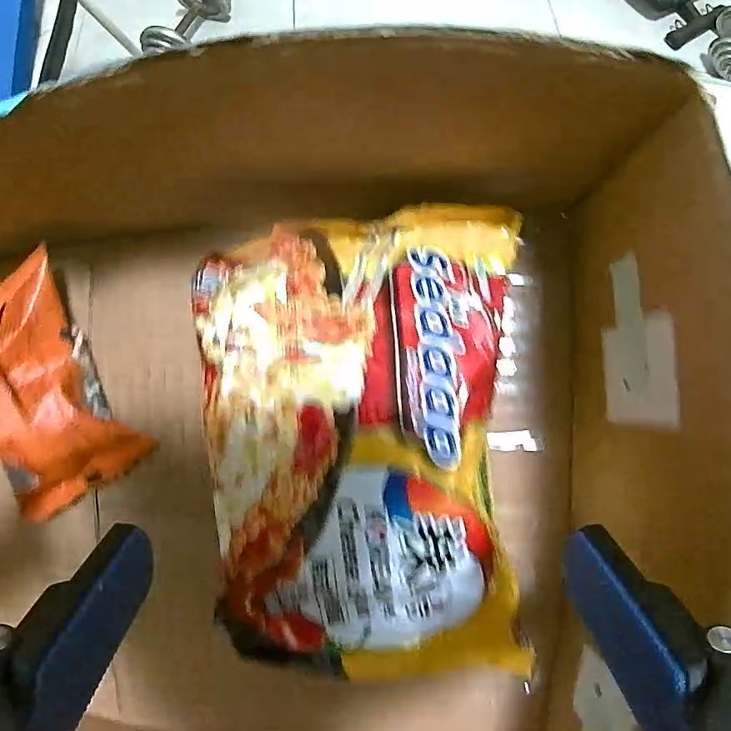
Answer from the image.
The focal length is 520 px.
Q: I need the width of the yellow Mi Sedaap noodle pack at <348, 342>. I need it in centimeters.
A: The width of the yellow Mi Sedaap noodle pack at <348, 342> is 7.9cm.
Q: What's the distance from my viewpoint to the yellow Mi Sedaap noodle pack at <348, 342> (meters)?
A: The estimated depth of the yellow Mi Sedaap noodle pack at <348, 342> from the camera is 0.138m.
